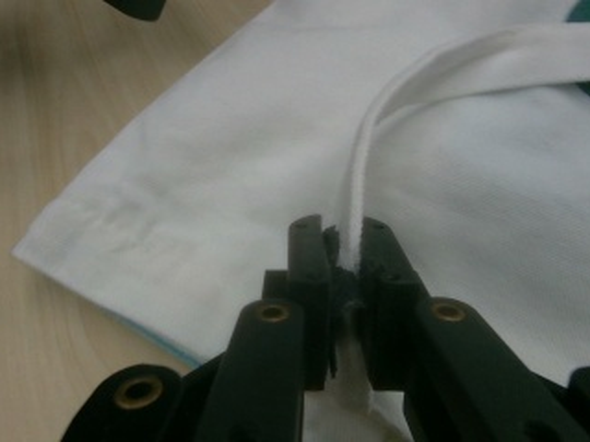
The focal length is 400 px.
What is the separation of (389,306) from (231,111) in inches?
5.12

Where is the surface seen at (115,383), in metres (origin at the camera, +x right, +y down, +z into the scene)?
(-0.026, 0.024, 0.058)

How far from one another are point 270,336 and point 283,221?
9.0 cm

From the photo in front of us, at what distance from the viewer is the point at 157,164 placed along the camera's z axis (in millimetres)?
166

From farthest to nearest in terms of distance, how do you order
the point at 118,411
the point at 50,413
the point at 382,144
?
1. the point at 382,144
2. the point at 50,413
3. the point at 118,411

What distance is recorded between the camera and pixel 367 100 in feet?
0.61

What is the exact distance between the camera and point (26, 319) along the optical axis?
13.9cm

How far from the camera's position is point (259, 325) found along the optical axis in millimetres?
67

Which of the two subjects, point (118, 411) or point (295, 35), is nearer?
point (118, 411)

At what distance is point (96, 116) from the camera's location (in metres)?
0.19

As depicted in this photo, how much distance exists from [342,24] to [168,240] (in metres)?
0.15

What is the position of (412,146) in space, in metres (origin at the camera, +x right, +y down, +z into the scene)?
(0.049, -0.031, 0.166)

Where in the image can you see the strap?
[360, 174]

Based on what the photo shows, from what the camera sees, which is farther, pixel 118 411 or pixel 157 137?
pixel 157 137

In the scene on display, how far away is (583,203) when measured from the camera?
14.2 centimetres

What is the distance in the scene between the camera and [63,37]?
0.23 meters

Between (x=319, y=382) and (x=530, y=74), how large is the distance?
0.18m

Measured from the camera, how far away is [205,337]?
0.12 m
